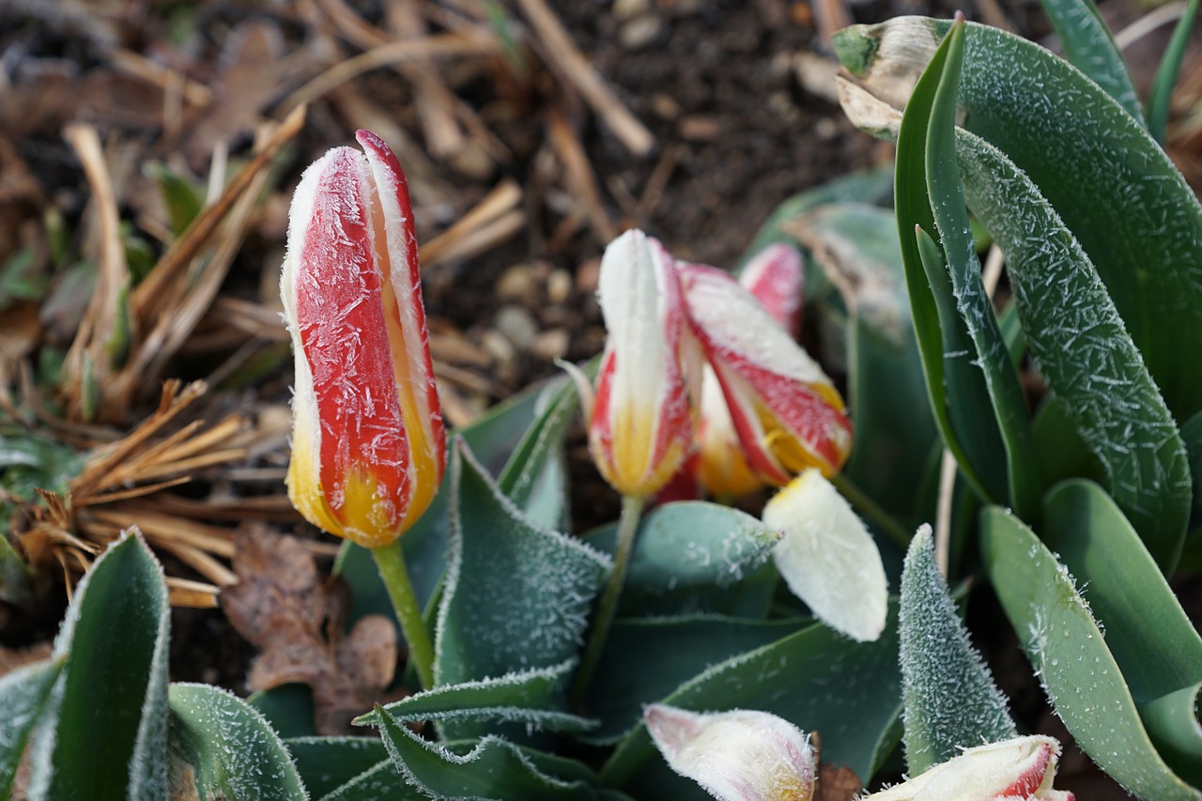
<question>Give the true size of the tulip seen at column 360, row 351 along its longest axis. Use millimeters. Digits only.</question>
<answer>58</answer>
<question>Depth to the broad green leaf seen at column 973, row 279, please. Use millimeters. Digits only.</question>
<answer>239</answer>
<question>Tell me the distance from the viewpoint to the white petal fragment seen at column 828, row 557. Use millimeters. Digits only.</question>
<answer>262</answer>
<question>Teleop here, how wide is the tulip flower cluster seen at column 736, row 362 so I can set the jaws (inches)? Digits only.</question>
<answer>1.9</answer>
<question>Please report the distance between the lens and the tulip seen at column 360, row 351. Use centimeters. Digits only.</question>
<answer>22.5</answer>
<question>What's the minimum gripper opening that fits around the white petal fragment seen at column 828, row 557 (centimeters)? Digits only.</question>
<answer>1.6</answer>
